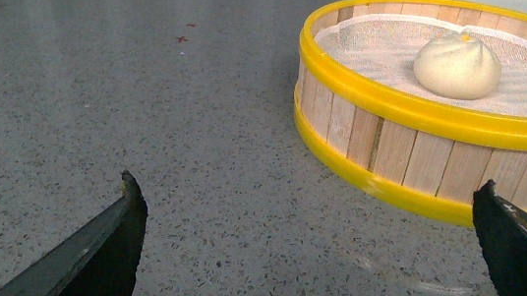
Prompt: Determine the distance from the white bun at pixel (455, 66) to the steamer basket at pixel (419, 153). I need it in cm. Round it.
Response: 10 centimeters

Prompt: which of the steamer basket and the white bun does the camera see from farther away
Response: The white bun

Prompt: Could you tell me whether the white bun would fit into a gap 3 centimeters wide?
Response: No

